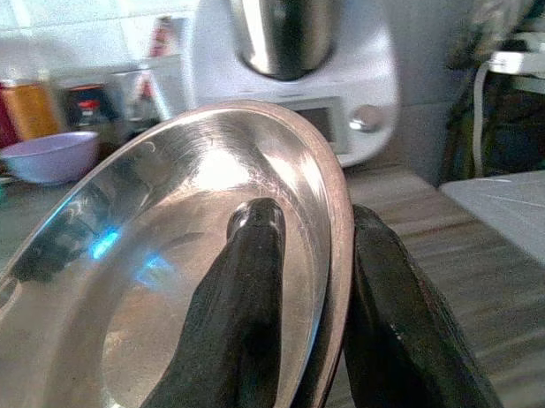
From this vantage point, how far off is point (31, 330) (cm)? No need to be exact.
16 centimetres
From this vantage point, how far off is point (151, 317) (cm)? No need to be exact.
16 centimetres
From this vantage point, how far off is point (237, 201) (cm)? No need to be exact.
16 centimetres
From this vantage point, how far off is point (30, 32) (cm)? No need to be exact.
65 centimetres
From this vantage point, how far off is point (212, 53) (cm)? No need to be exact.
50 centimetres
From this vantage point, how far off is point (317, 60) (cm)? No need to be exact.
48 centimetres
